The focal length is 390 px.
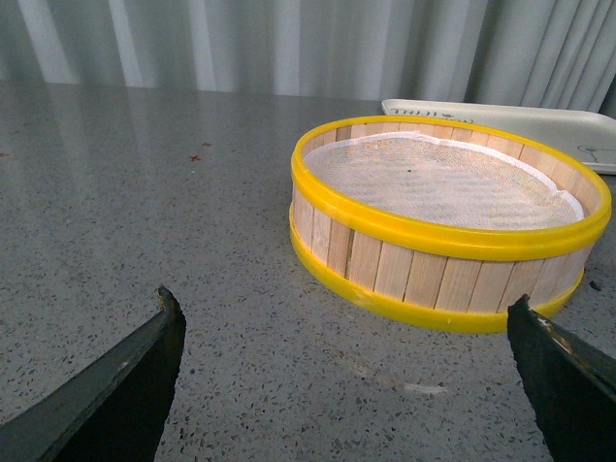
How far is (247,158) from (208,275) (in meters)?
0.214

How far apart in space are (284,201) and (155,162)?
16.7 centimetres

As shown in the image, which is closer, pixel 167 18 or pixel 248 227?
pixel 248 227

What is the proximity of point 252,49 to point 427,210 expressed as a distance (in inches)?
21.84

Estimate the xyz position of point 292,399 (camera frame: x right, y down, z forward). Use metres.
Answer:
(-0.007, 0.078, 0.178)

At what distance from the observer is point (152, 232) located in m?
0.300

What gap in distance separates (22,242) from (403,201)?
0.285 m

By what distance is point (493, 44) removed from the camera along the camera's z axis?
675 mm

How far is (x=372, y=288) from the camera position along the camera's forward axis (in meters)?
0.225

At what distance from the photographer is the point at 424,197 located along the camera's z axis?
0.308 meters

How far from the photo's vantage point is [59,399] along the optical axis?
65mm

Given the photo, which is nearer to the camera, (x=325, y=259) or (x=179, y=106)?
(x=325, y=259)

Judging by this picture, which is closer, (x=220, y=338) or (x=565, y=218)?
(x=220, y=338)

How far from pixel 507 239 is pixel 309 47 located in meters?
0.604

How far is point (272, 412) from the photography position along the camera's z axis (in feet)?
0.564

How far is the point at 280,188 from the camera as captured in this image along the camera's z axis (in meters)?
0.377

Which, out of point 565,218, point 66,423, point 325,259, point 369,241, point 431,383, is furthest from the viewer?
point 565,218

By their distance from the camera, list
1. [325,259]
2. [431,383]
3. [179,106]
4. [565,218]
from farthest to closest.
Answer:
[179,106] > [565,218] > [325,259] > [431,383]

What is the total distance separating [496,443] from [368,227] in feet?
0.373

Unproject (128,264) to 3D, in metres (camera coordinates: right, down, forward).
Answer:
(-0.122, 0.023, 0.263)

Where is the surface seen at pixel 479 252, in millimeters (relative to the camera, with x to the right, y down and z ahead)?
(86, 11, 192)

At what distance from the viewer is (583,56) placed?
652 mm

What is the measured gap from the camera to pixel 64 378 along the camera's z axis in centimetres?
18.3
